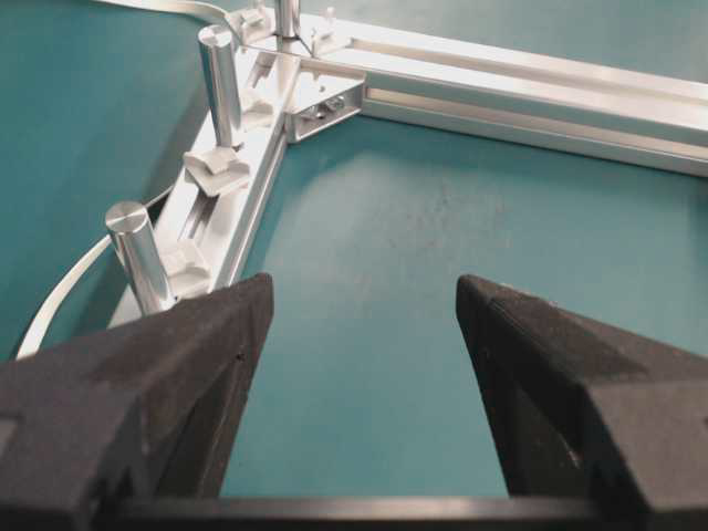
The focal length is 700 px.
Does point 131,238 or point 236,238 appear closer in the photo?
point 131,238

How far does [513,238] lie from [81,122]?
0.203 meters

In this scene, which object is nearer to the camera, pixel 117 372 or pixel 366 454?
pixel 117 372

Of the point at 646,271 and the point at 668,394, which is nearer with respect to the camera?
the point at 668,394

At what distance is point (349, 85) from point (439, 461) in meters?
0.166

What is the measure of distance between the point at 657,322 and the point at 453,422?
0.315 feet

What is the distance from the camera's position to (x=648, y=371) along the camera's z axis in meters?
0.093

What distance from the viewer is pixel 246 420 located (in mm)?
248

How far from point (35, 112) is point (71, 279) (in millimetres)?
102

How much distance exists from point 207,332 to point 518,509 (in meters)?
0.064

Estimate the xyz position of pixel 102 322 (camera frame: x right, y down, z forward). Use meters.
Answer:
(-0.091, 0.023, 0.267)

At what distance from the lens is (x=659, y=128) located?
311 mm

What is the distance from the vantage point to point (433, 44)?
321 millimetres

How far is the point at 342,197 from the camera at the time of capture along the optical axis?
307 millimetres

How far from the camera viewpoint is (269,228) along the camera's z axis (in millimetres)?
295

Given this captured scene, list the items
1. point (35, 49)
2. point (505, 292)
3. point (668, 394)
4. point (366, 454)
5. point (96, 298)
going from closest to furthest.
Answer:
point (668, 394) < point (505, 292) < point (366, 454) < point (96, 298) < point (35, 49)

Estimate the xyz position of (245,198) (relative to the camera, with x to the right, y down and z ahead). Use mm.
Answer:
(-37, -24, 266)

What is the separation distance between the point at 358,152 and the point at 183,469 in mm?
218

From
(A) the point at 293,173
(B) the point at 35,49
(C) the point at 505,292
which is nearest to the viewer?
(C) the point at 505,292

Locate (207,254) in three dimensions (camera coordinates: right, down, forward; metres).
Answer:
(-0.047, -0.002, 0.248)

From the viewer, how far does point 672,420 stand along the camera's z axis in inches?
3.39

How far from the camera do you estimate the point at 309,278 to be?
0.927ft

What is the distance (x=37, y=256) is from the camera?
0.282 m
